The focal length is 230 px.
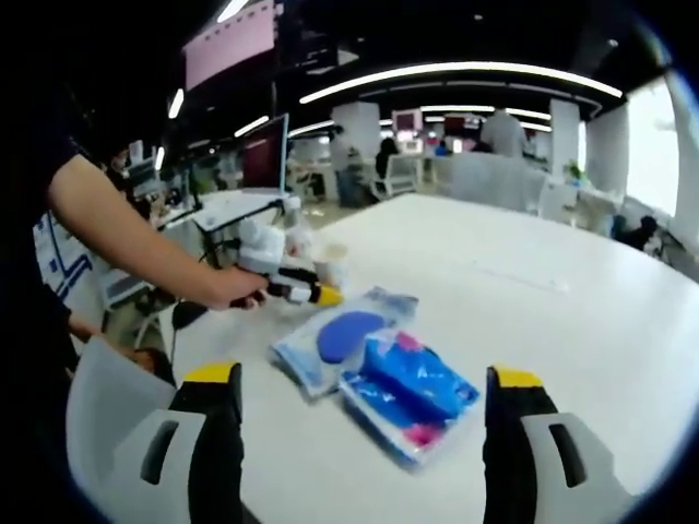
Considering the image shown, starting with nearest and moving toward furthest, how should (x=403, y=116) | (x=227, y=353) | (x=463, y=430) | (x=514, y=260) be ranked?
(x=463, y=430) → (x=227, y=353) → (x=514, y=260) → (x=403, y=116)

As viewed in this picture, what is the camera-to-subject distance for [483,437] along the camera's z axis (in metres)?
0.170

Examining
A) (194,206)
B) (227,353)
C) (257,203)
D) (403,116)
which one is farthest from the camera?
(403,116)

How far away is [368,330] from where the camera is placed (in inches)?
12.93

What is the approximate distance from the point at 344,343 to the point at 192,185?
4.741ft

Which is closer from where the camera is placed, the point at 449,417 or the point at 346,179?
the point at 449,417

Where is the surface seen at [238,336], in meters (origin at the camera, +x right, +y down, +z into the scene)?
(-0.207, 0.122, 0.343)

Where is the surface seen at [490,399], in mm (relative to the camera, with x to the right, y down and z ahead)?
(54, 56, 73)

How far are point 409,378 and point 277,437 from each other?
0.533 feet

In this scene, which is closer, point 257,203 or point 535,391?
point 535,391

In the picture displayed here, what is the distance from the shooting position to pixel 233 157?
14.380ft

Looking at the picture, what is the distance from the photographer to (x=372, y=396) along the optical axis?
8.39 inches

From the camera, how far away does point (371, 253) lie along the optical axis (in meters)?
0.573

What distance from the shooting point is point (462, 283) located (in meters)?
0.426

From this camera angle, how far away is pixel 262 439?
0.189m

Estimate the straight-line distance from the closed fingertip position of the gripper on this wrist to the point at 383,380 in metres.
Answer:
0.109

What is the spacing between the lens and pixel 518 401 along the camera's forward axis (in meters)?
0.061

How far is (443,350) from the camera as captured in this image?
0.953ft

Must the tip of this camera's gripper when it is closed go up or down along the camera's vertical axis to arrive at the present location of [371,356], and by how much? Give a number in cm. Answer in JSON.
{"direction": "down", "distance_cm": 4.2}

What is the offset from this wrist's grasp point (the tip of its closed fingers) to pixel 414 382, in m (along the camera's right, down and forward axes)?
(0.044, 0.065, 0.084)

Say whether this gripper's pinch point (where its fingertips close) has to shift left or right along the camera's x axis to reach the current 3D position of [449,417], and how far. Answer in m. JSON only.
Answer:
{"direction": "right", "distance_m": 0.068}

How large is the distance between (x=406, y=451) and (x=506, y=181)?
51.31 inches

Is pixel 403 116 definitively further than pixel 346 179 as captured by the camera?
No

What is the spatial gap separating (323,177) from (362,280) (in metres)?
4.218

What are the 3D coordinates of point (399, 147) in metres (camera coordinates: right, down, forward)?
(0.545, -1.644, 2.918)

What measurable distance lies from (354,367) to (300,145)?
208.00 inches

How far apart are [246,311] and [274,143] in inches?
18.93
